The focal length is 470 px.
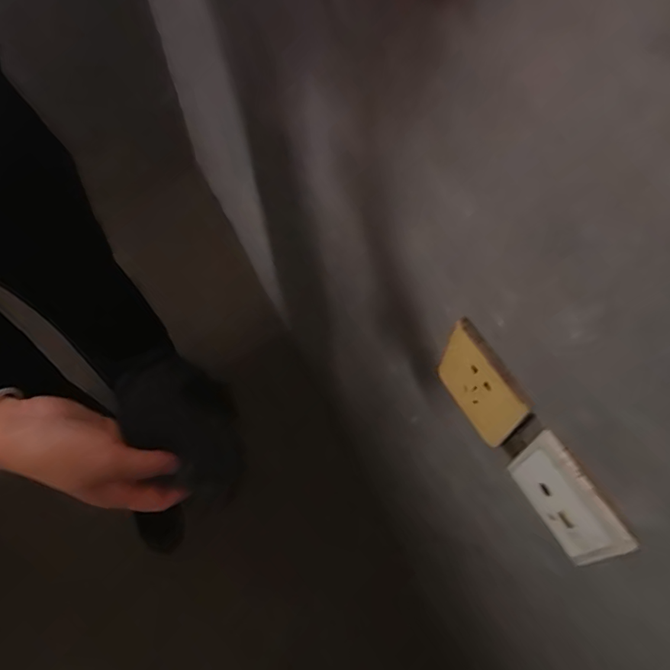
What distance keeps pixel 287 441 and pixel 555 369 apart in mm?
952

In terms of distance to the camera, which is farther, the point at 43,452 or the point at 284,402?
the point at 284,402

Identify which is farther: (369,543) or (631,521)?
(369,543)

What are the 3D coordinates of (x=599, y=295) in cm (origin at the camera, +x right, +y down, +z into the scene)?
(13.2, -2.0, 23.6)

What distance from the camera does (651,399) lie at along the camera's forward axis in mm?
232

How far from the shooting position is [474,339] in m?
0.359

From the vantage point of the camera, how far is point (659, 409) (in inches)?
9.04

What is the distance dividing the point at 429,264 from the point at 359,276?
188 mm

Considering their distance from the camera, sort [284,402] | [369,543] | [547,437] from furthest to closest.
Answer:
[284,402] > [369,543] > [547,437]

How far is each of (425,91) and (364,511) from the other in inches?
39.50

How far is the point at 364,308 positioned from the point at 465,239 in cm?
27.5

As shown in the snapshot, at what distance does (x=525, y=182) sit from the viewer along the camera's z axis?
0.827 ft

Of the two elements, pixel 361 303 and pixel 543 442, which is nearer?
pixel 543 442

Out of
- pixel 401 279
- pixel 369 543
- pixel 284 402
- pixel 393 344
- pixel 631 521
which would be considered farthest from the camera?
pixel 284 402

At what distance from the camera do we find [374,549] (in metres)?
1.091

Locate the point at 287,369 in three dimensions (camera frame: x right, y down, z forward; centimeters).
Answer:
(-12.0, 8.7, 120.7)

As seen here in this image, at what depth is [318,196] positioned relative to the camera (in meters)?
0.586

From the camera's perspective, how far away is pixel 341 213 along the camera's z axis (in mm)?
540

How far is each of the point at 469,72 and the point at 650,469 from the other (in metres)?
0.234

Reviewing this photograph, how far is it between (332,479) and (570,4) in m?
1.092

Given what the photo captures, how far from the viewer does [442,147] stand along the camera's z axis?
30.9cm

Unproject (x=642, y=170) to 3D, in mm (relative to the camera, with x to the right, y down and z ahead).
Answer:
(123, -66, 188)

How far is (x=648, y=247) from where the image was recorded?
0.198 metres
